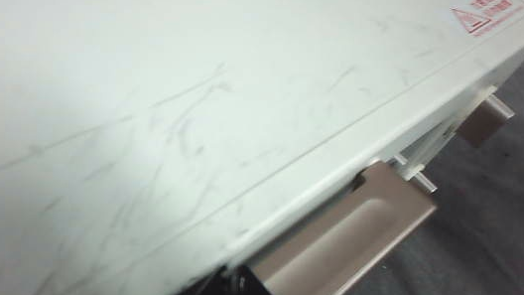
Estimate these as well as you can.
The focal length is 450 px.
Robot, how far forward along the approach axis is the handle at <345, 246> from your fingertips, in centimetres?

1.5 cm

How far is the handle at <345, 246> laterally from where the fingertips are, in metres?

0.036 m right

